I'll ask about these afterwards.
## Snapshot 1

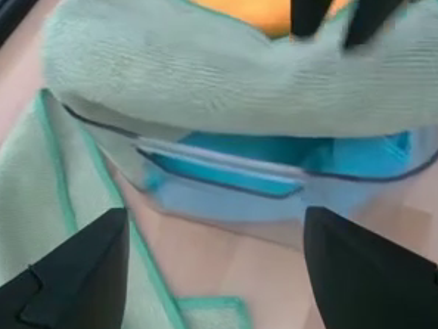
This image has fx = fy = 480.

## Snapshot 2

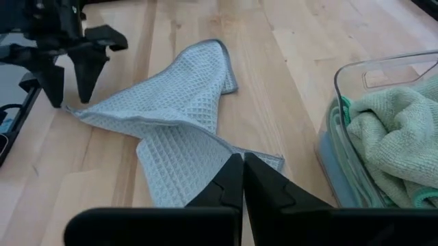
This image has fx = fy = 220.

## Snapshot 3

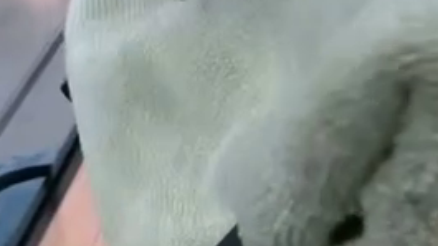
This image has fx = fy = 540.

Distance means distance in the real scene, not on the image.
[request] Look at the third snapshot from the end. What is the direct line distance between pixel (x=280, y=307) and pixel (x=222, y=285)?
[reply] 1.3 in
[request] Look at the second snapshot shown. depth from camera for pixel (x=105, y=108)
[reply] 13.1 in
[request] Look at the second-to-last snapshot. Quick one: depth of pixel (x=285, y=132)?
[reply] 11.4 in
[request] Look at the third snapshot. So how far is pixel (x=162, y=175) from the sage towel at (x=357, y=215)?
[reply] 4.0 in
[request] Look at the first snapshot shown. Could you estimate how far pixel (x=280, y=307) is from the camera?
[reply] 10.1 in
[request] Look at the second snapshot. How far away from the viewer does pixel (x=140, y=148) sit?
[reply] 11.5 in
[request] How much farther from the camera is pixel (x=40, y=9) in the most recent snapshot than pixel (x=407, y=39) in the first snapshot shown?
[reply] 86.4 in
